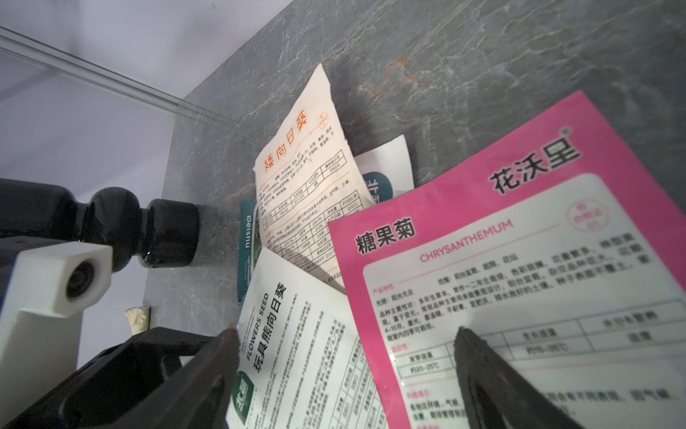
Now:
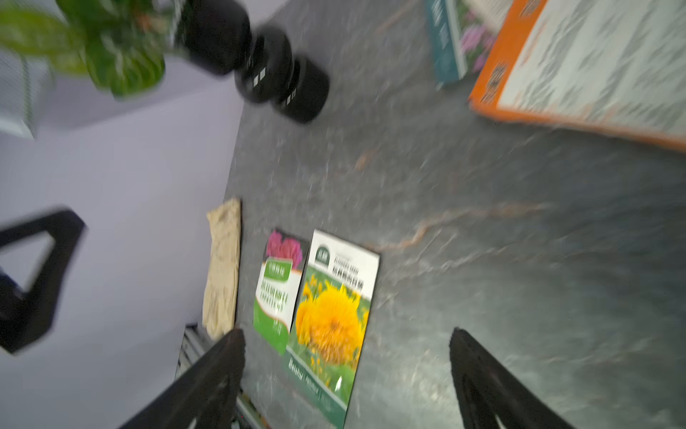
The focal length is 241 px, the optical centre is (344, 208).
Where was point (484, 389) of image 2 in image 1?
on the gripper
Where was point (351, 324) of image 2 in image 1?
out of view
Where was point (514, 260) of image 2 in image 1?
out of view
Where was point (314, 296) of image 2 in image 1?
out of view
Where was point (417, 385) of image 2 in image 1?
out of view
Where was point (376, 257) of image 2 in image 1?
out of view
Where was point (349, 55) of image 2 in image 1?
[209, 206]
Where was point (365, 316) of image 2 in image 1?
out of view
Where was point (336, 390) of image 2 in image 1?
out of view
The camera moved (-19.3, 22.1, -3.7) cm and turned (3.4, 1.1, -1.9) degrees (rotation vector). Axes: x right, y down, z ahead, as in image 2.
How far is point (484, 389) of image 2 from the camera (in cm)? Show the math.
Same point in image 1: it moves with the camera, so can't triangulate
Estimated depth ≈ 6.8 cm
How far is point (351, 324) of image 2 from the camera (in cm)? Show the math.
Same point in image 1: out of view, so can't triangulate
Estimated depth ≈ 26.2 cm
